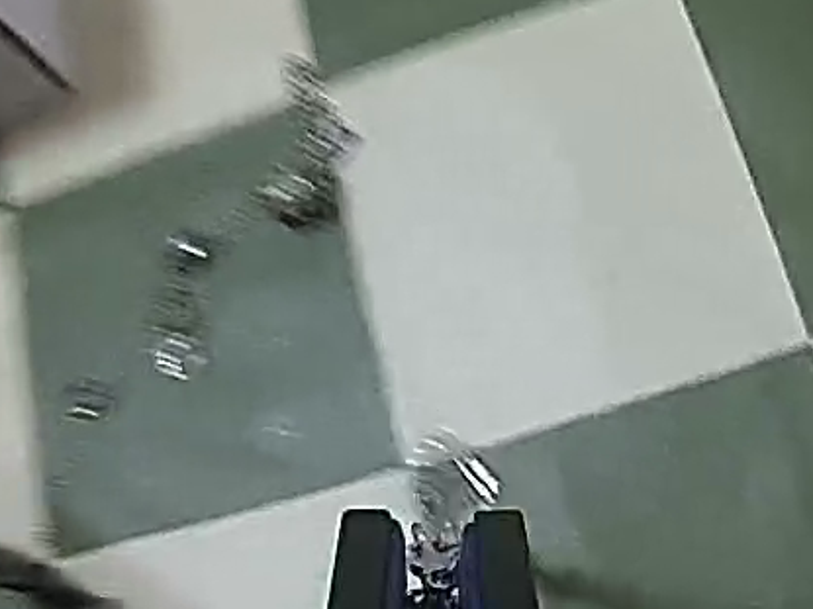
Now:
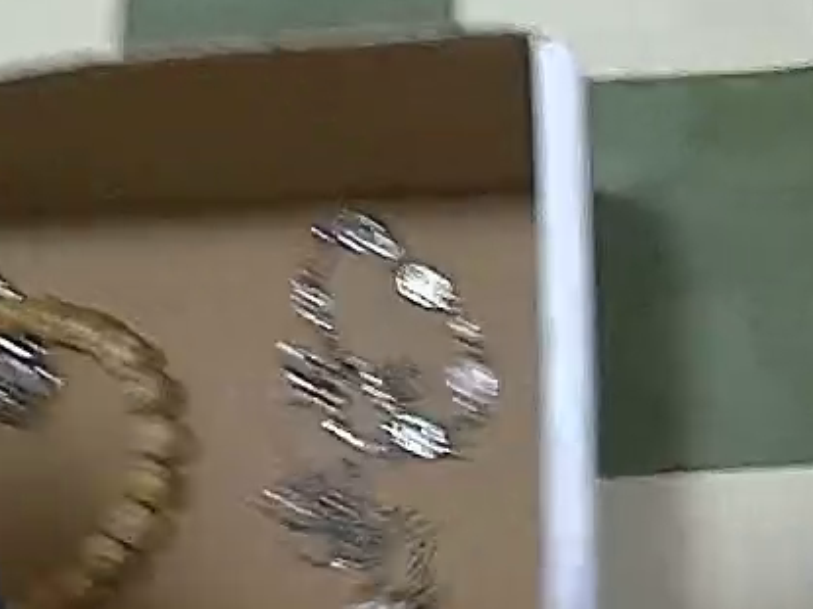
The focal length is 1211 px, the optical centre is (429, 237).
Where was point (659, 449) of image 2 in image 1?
out of view
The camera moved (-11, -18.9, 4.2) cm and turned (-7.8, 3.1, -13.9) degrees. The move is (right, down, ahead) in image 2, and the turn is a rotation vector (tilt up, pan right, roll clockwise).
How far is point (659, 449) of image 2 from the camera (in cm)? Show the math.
In image 1: out of view, so can't triangulate
Depth by eye ≈ 22.4 cm
